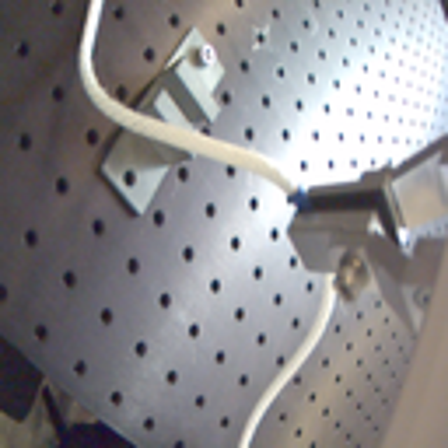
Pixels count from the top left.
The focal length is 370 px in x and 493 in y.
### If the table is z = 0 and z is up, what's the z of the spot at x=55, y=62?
About 0 millimetres.

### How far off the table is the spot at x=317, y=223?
About 101 millimetres.

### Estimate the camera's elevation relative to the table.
About 181 millimetres.

